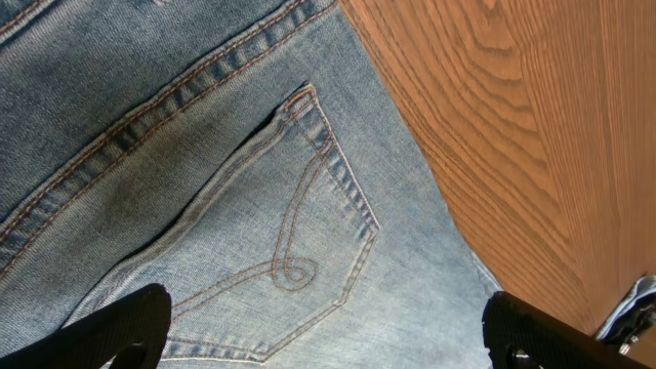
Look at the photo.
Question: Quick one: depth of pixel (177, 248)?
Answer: 16.4 cm.

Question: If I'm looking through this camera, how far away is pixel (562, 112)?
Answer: 28.9 cm.

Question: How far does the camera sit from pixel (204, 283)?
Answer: 18.0 cm.

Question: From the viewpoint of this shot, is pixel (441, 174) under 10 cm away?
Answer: No.

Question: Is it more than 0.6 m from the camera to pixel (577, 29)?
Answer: No.

